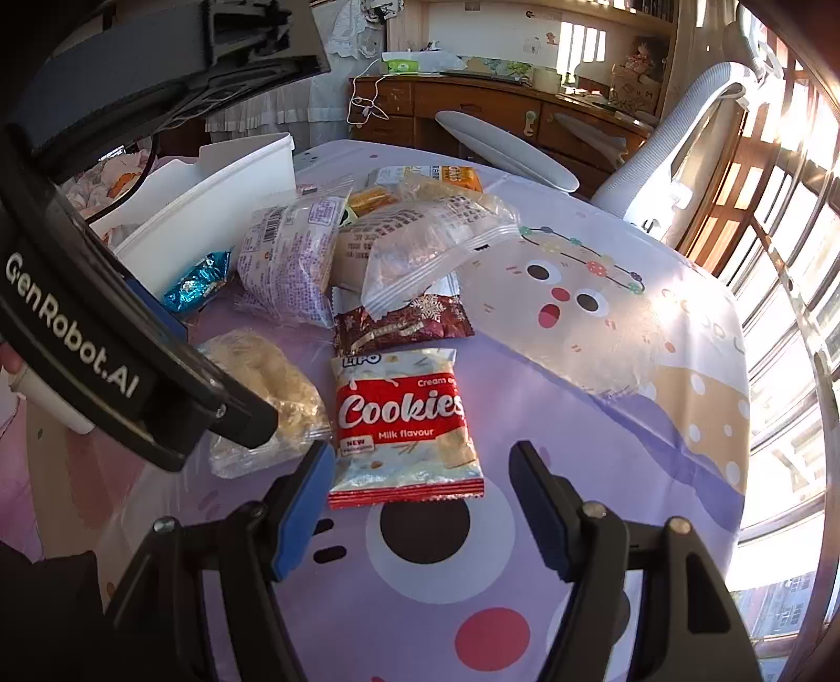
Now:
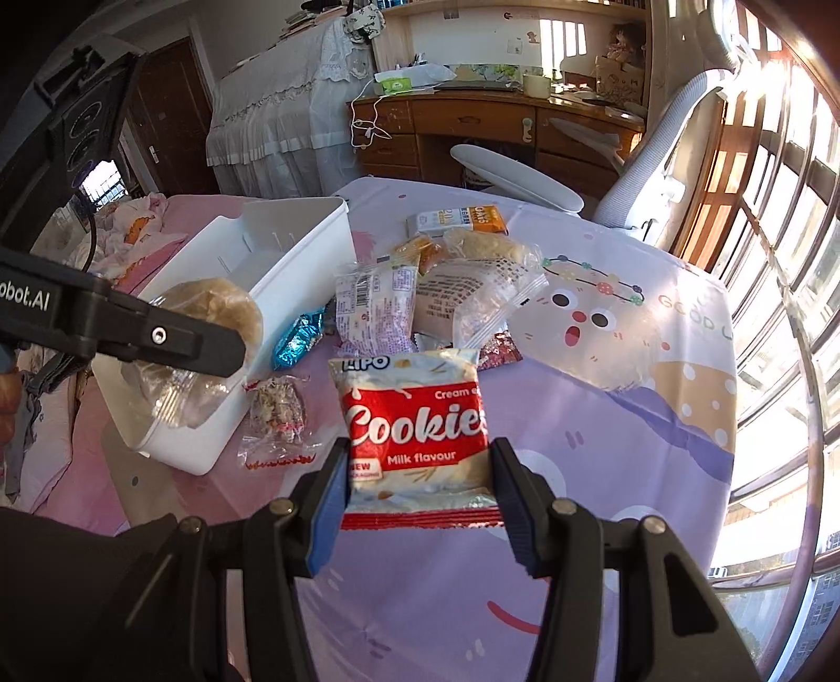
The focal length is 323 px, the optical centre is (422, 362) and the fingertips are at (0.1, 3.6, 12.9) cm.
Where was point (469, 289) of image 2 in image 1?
[401, 220]
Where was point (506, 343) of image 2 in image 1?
[454, 311]
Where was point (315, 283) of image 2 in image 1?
[238, 221]
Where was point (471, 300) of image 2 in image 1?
[401, 234]
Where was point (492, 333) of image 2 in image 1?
[429, 288]
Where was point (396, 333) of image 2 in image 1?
[300, 278]
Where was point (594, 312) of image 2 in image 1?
[581, 293]
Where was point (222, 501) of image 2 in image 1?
[96, 467]
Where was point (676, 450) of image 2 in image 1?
[679, 487]
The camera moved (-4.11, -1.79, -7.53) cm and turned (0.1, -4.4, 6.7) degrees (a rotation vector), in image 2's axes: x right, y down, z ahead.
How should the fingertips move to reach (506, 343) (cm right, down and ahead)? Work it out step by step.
In image 1: (454, 311)
Lens distortion: small
Corrected for the turn = (454, 311) rotated by (-0.1, 4.4, -6.7) degrees = (473, 306)
Disparity in y = 306 - 343 = -37 px
Pixels from centre = 306 - 362 = -56 px
Depth = (focal length * move down - pixels from centre * move ahead) / disparity = (323 * (-1.79) - (-56) * (-7.53)) / (-37) = (-578.17 - 421.68) / (-37) = -999.85 / (-37) = 27.0 cm
Right of the camera ~ 7.3 cm
Down from the camera ~ -1.6 cm
Offset = (right, down, depth) - fingertips = (7.3, -1.6, 27.0) - (0.1, 3.6, 12.9) = (7.2, -5.2, 14.1) cm
Would the fingertips close on that exact spot? no
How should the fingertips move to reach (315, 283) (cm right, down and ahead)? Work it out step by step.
In image 1: (238, 221)
Lens distortion: too large to triangulate
Depth by eye ~ 30.3 cm
Right of the camera ~ -10.6 cm
Down from the camera ~ -7.9 cm
Offset = (right, down, depth) - fingertips = (-10.6, -7.9, 30.3) - (0.1, 3.6, 12.9) = (-10.7, -11.5, 17.4) cm
Would the fingertips close on that exact spot? no
